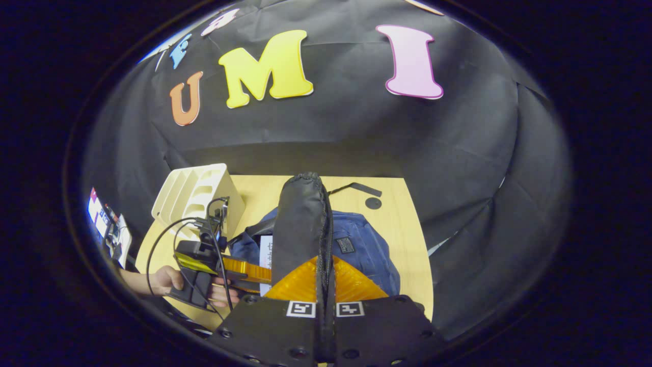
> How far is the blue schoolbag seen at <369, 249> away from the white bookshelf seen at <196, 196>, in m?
0.530 m
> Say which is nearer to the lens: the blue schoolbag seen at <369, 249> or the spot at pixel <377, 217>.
the blue schoolbag seen at <369, 249>
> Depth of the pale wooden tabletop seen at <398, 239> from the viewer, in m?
0.431 m
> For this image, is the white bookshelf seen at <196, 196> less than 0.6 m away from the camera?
yes
